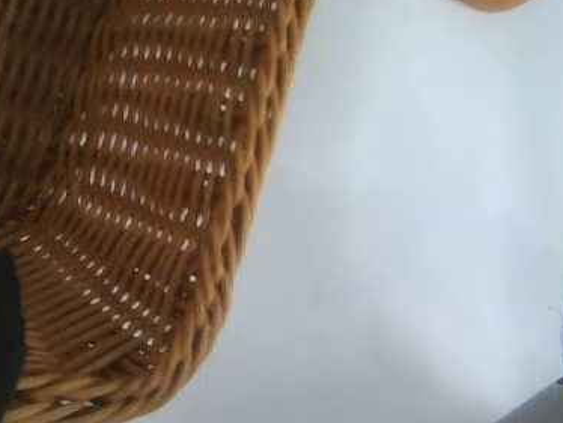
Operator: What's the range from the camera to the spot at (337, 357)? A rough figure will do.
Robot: The depth of the spot at (337, 357) is 0.41 m.
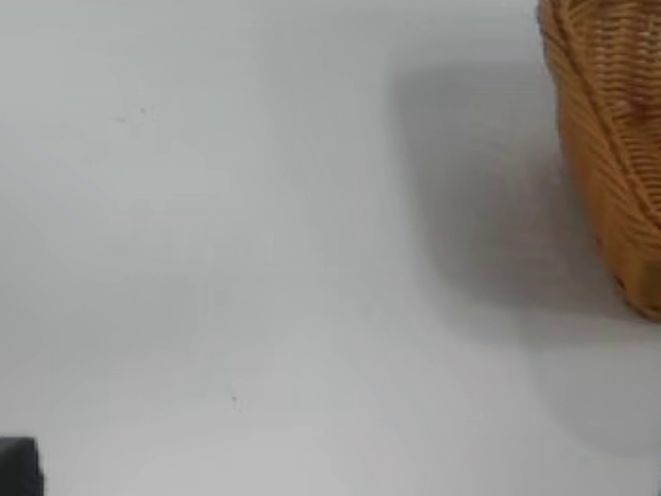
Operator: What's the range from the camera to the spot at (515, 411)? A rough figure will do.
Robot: The depth of the spot at (515, 411) is 0.42 m.
